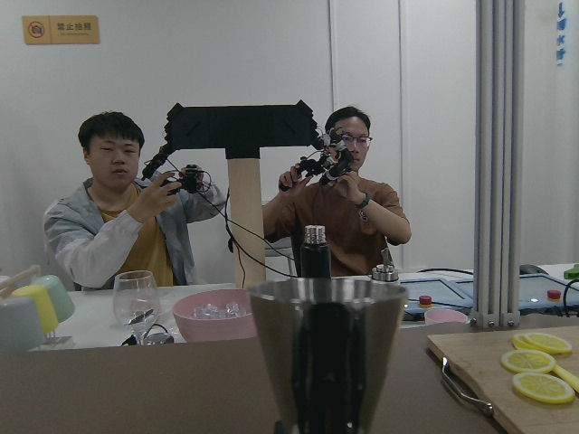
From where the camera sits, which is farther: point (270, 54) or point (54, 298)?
point (270, 54)

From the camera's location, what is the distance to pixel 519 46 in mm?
620

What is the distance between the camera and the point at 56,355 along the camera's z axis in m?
0.63

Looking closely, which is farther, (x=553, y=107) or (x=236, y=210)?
(x=553, y=107)

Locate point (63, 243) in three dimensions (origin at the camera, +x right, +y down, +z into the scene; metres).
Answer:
(-0.690, 0.074, 1.282)

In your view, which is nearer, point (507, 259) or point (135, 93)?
point (507, 259)

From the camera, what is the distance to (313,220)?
1.75 meters

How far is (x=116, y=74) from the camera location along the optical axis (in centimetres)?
234.4

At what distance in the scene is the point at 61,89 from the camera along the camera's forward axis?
7.624 feet

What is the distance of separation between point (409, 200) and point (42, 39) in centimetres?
228.6

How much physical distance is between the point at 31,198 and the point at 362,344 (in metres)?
2.70

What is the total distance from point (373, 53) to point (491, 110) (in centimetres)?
201.5

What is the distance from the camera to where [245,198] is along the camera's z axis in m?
1.23

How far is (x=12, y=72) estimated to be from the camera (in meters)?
2.29

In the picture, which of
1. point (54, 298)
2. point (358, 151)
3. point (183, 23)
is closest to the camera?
point (54, 298)

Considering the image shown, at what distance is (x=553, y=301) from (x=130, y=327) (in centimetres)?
92.8

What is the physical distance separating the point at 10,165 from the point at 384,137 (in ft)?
7.04

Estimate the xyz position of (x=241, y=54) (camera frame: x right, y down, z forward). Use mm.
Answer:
(-279, -940, 2399)

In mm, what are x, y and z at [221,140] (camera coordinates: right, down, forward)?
(-197, -226, 1206)

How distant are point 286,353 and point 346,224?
5.273ft

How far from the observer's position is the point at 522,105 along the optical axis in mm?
636

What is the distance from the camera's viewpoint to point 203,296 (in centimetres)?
92.3

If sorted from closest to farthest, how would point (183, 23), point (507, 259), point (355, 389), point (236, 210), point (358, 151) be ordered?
point (355, 389) < point (507, 259) < point (236, 210) < point (358, 151) < point (183, 23)
